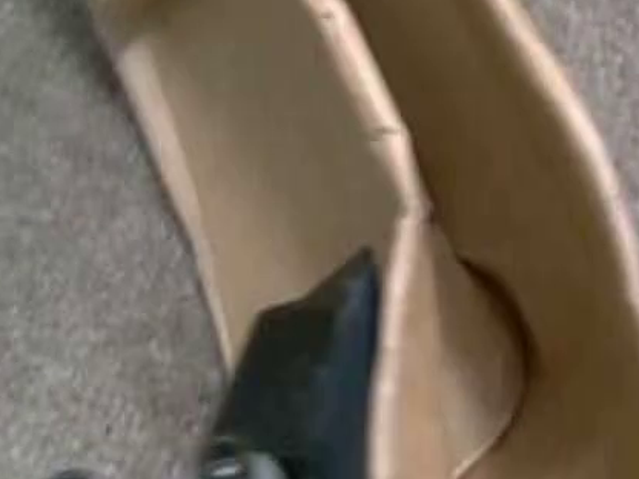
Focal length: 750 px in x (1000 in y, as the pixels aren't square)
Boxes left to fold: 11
> If I'm looking through this camera, how far away is the point at (576, 221)?
12.3cm
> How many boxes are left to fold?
11 boxes
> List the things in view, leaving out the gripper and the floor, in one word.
cardboard
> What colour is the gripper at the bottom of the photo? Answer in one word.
black
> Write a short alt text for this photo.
Gripper reaching into open cardboard
